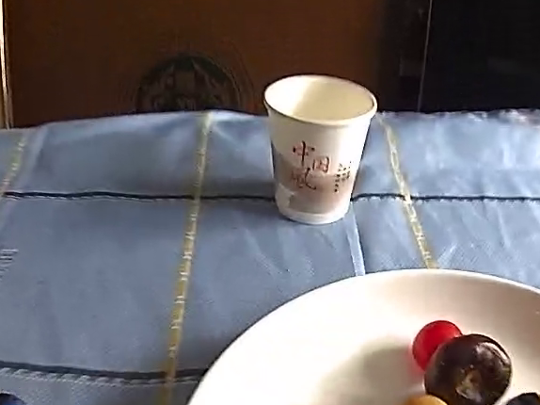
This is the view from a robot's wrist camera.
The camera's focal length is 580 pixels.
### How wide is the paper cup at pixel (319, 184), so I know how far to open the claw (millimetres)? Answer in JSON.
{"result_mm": 60}

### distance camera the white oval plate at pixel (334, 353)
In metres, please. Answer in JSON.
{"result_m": 0.283}

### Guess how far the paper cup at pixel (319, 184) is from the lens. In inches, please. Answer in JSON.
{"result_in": 14.8}

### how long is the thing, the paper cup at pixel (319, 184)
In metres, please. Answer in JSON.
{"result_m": 0.101}

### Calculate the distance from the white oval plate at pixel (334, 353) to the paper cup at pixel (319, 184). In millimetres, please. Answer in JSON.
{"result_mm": 131}

